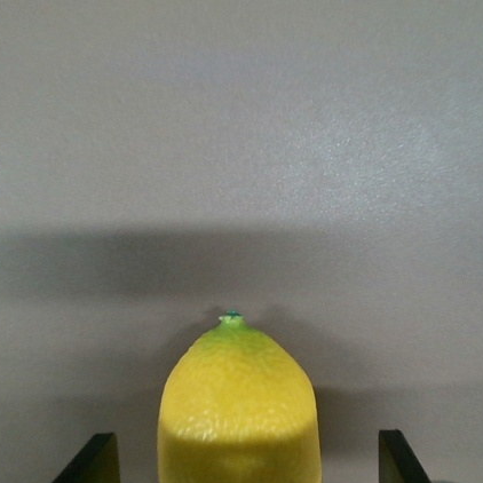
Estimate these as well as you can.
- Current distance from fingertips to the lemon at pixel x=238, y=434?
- Around 1.1 inches.
